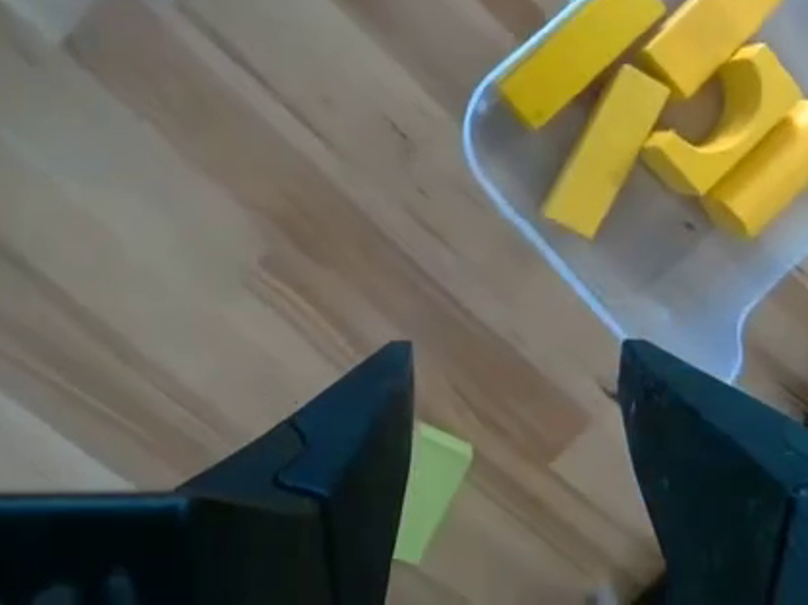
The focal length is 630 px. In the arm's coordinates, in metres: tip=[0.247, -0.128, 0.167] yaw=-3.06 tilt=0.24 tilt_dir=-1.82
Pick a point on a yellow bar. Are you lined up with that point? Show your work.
Yellow bar: pixel (733, 2)
Where the gripper would land: (455, 244)
Gap right in the image ≈ 0.118 m
Gap up in the image ≈ 0.105 m
Image right, in the arm's axes = (cos(yaw), sin(yaw)) = (cos(-3.06), sin(-3.06)) = (-0.997, -0.082)
Image up, in the arm's axes = (-sin(yaw), cos(yaw)) = (0.082, -0.997)
Move = gap right × image right + gap up × image up = 0.118 × (-0.997, -0.082) + 0.105 × (0.082, -0.997) = (-0.109, -0.114) m
New position = tip + move = (0.247, -0.128) + (-0.109, -0.114) = (0.138, -0.242) m
Length of the move = √((-0.109)² + (-0.114)²) = 0.158 m
Lined up (within 0.02 m)? 0.158 ≥ 0.02, so no
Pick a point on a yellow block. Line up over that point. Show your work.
Yellow block: pixel (588, 43)
Where the gripper would land: (455, 244)
Gap right in the image ≈ 0.054 m
Gap up in the image ≈ 0.087 m
Image right, in the arm's axes = (cos(yaw), sin(yaw)) = (cos(-3.06), sin(-3.06)) = (-0.997, -0.082)
Image up, in the arm's axes = (-sin(yaw), cos(yaw)) = (0.082, -0.997)
Move = gap right × image right + gap up × image up = 0.054 × (-0.997, -0.082) + 0.087 × (0.082, -0.997) = (-0.047, -0.091) m
New position = tip + move = (0.247, -0.128) + (-0.047, -0.091) = (0.200, -0.219) m
Length of the move = √((-0.047)² + (-0.091)²) = 0.102 m
Lined up to begin with (within 0.02 m)? 0.102 ≥ 0.02, so no
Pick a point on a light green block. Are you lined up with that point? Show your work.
Light green block: pixel (441, 457)
Where the gripper would land: (455, 244)
Gap right in the image ≈ -0.008 m
Gap up in the image ≈ -0.097 m
Image right, in the arm's axes = (cos(yaw), sin(yaw)) = (cos(-3.06), sin(-3.06)) = (-0.997, -0.082)
Image up, in the arm's axes = (-sin(yaw), cos(yaw)) = (0.082, -0.997)
Move = gap right × image right + gap up × image up = -0.008 × (-0.997, -0.082) + (-0.097) × (0.082, -0.997) = (0.000, 0.097) m
New position = tip + move = (0.247, -0.128) + (0.000, 0.097) = (0.247, -0.031) m
Length of the move = √(0.000² + 0.097²) = 0.097 m
Lined up (within 0.02 m)? 0.097 ≥ 0.02, so no
